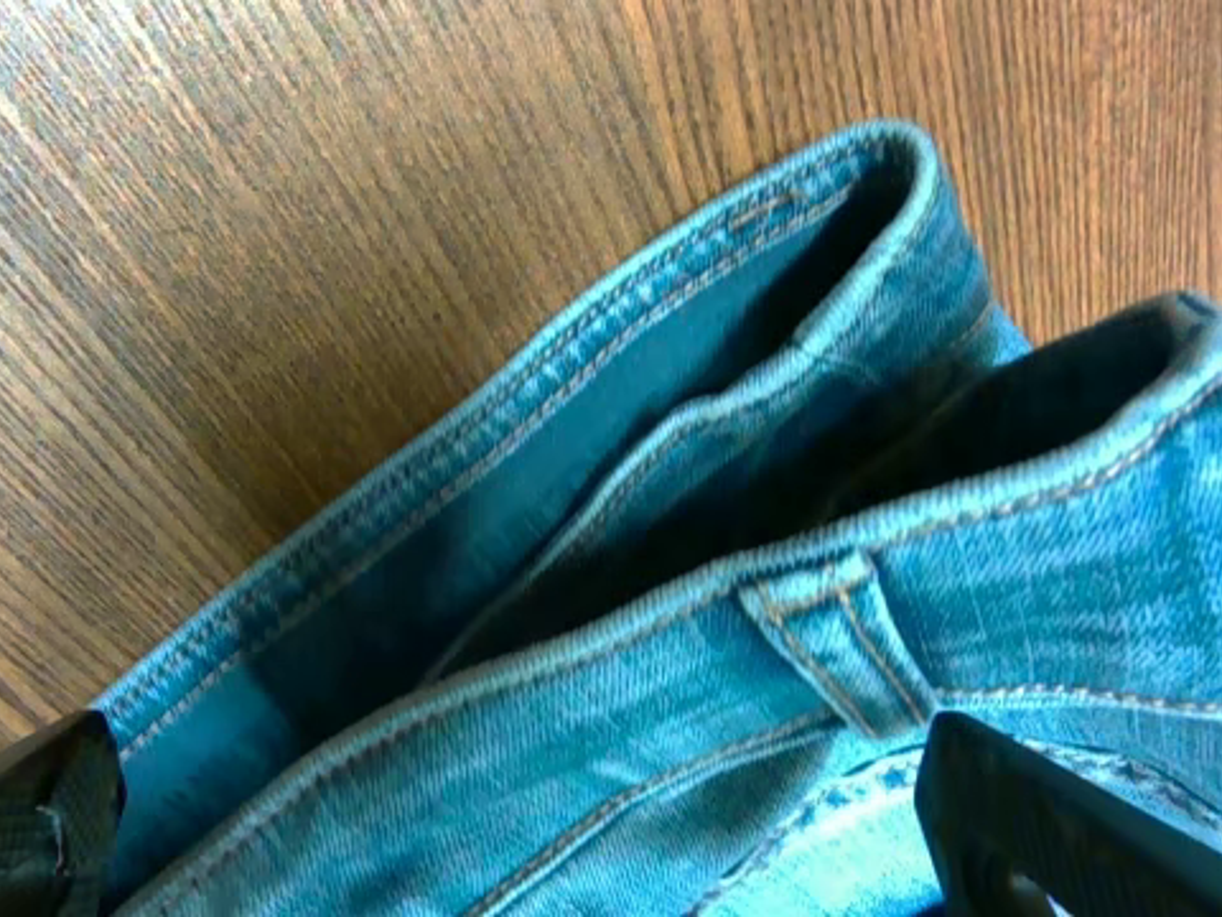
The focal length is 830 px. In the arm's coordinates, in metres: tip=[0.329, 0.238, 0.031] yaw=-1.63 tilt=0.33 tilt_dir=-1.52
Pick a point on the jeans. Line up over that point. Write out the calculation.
Jeans: pixel (510, 594)
Going straight down, the gripper lands at: (496, 701)
Offset right in the image ~ 0.010 m
Offset up in the image ~ -0.003 m
Image right, in the arm's axes = (cos(yaw), sin(yaw)) = (cos(-1.63), sin(-1.63)) = (-0.059, -0.998)
Image up, in the arm's axes = (-sin(yaw), cos(yaw)) = (0.998, -0.059)
Move = offset right * image right + offset up * image up = 0.010 * (-0.059, -0.998) + (-0.003) * (0.998, -0.059) = (-0.004, -0.010) m
Goal = tip + move = (0.329, 0.238) + (-0.004, -0.010) = (0.325, 0.228) m
Distance to move = sqrt((-0.004)**2 + (-0.010)**2) = 0.011 m
Lined up to begin with (within 0.02 m)? 0.011 < 0.02, so yes
